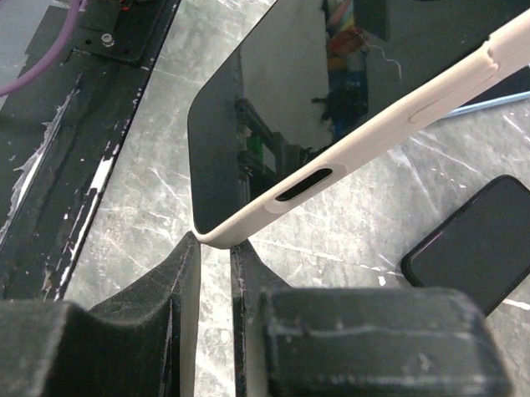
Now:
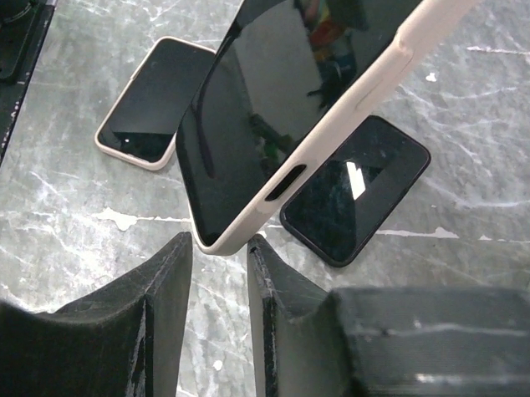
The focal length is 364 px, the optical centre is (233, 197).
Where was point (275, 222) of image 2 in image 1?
[396, 270]
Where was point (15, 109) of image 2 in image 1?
[137, 96]
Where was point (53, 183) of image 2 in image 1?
[172, 184]
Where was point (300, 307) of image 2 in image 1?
on the gripper
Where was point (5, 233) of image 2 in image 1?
[120, 229]
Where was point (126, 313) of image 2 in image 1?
on the gripper
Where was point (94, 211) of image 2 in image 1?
hidden
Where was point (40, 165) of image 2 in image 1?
[159, 163]
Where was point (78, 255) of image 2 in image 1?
hidden
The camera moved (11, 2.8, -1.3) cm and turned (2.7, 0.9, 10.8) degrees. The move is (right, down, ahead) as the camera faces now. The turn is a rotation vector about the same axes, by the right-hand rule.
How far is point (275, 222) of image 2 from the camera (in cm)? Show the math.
Same point in image 1: (396, 270)
Lens distortion: small
With the camera's turn undone = (396, 270) rotated by (-2.7, -0.9, -10.8) degrees = (403, 256)
Disparity in x = 403 - 275 = 128 px
Pixels from centre = 403 - 233 = 170 px
Depth = (focal length * move right - pixels from centre * move ahead) / disparity = (364 * 11 - 170 * (-1.3)) / 128 = (4004 - (-221)) / 128 = 4225 / 128 = 33.0 cm
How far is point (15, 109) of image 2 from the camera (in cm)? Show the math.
Same point in image 1: (137, 96)
Lens distortion: small
With the camera's turn undone = (137, 96) rotated by (-2.7, -0.9, -10.8) degrees = (116, 134)
Disparity in x = 116 - 15 = 101 px
Pixels from centre = 116 - 233 = -117 px
Depth = (focal length * move right - pixels from centre * move ahead) / disparity = (364 * 11 - (-117) * (-1.3)) / 101 = (4004 - 152.1) / 101 = 3851.9 / 101 = 38.1 cm
